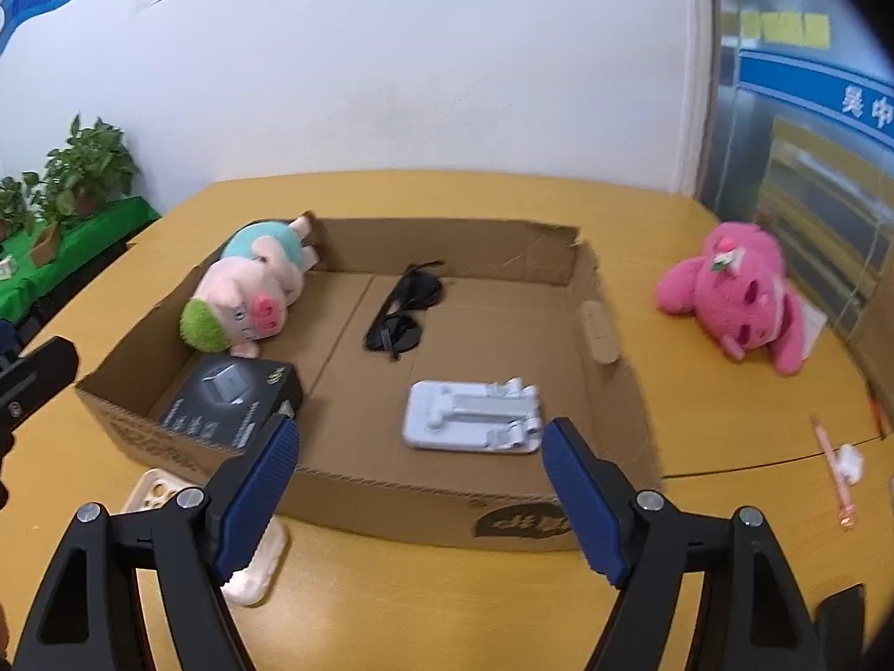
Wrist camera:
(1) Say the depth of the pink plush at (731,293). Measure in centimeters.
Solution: 32.3 cm from the camera.
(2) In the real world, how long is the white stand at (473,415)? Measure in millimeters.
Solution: Roughly 105 mm.
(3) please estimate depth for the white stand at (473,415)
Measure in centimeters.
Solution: It's roughly 28.8 cm from the lens.
